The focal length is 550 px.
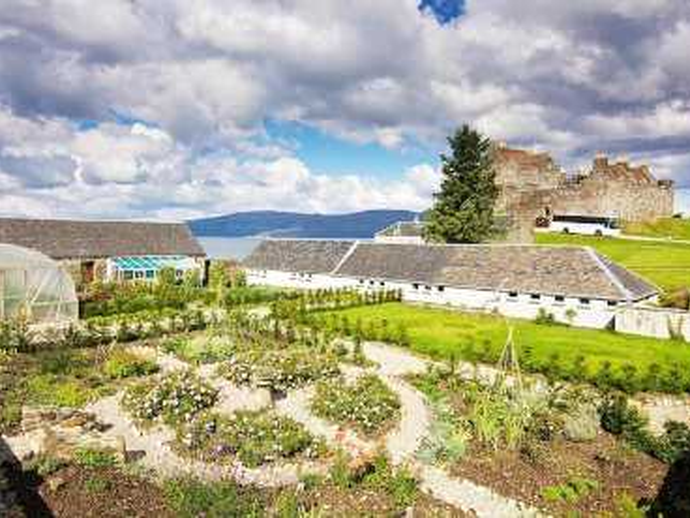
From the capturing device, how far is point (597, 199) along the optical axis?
179 feet

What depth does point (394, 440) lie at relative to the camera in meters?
12.6

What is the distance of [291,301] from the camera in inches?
1242

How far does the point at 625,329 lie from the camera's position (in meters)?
24.9

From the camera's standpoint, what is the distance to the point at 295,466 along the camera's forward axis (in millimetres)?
10947

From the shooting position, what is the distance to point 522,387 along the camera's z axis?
14531 mm

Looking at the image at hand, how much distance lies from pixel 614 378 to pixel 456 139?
30.1 m

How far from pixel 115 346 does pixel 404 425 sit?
12336 mm

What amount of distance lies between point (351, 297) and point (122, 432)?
22.0 meters

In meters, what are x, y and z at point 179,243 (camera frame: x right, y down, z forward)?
(-14.09, -1.34, 45.77)

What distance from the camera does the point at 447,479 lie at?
10.7 meters

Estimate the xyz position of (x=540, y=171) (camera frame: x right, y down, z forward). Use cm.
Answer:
(2023, -902, 5787)

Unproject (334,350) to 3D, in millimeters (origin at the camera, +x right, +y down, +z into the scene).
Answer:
(-417, 3480, 20941)

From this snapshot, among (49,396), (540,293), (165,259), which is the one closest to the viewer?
(49,396)

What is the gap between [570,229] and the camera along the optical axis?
179ft

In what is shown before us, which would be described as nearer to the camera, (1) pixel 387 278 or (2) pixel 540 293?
(2) pixel 540 293

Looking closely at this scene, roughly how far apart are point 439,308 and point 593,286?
329 inches

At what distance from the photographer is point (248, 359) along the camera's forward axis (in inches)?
722

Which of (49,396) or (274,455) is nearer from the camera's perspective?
(274,455)

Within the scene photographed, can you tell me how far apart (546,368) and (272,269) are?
28.8 m

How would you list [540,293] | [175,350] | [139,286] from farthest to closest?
[139,286], [540,293], [175,350]

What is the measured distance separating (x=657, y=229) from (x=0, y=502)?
59246 millimetres
